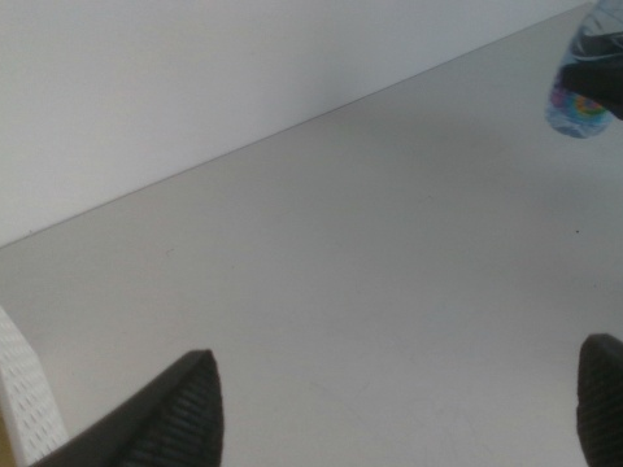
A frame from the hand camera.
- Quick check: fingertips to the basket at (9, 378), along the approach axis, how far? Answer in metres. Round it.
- around 0.23 metres
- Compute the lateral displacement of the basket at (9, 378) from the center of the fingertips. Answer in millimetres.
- left by 250 millimetres
